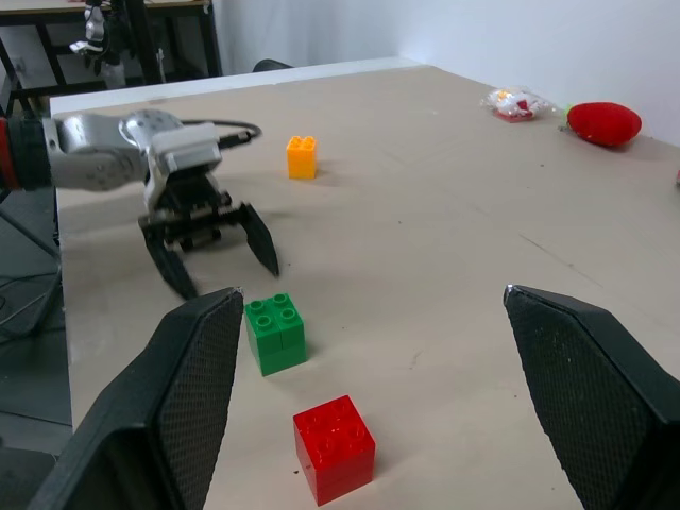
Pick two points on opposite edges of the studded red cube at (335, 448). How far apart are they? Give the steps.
Actual size ≈ 4.3 cm
Edge pixels: (318, 405), (352, 489)
Size in pixels = √((352 - 318)² + (489 - 405)²) = 91 px
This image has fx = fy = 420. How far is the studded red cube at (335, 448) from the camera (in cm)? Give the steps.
Depth = focal length · actual size / size in pixels = 420 · 4.3 / 91 = 19.8 cm
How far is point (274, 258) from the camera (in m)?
0.344
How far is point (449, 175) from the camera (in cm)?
49.5
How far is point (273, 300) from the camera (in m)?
0.260
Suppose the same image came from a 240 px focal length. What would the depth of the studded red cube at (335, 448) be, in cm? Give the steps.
Depth = focal length · actual size / size in pixels = 240 · 4.3 / 91 = 11.3 cm
